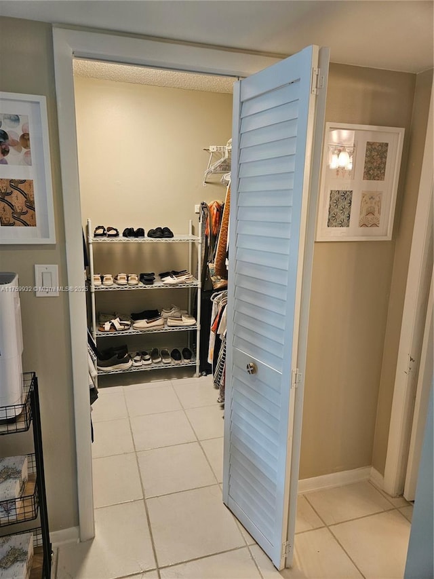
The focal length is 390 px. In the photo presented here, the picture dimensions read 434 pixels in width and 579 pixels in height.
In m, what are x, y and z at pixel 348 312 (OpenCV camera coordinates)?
(0.70, 0.12, 2.08)

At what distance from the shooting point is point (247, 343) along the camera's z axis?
180 centimetres

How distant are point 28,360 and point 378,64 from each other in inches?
82.1

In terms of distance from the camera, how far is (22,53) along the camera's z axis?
144 centimetres

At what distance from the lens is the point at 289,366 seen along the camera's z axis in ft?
5.02

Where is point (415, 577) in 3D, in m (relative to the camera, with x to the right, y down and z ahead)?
(0.53, 0.76, 1.03)

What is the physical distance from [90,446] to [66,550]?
0.51m

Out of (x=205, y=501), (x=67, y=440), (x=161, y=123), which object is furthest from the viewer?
(x=161, y=123)

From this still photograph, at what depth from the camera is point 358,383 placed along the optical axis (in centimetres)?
221

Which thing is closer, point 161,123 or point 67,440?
point 67,440

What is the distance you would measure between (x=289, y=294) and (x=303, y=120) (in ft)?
2.06

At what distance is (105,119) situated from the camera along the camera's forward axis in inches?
134

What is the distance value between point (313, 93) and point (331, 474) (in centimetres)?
202

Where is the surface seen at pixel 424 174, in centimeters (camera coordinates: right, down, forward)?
(101, -56, 188)

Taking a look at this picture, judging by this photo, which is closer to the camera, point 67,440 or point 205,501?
point 67,440

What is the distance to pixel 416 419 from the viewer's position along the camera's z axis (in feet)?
6.79

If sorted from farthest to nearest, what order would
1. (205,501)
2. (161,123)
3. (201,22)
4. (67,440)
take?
(161,123) > (205,501) > (67,440) > (201,22)

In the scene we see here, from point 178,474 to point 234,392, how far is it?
802 millimetres

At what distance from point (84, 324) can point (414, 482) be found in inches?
76.6

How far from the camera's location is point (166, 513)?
2.05m

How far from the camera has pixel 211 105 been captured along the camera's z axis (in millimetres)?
3645

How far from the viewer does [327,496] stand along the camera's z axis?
7.25 feet

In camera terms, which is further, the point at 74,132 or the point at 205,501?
the point at 205,501
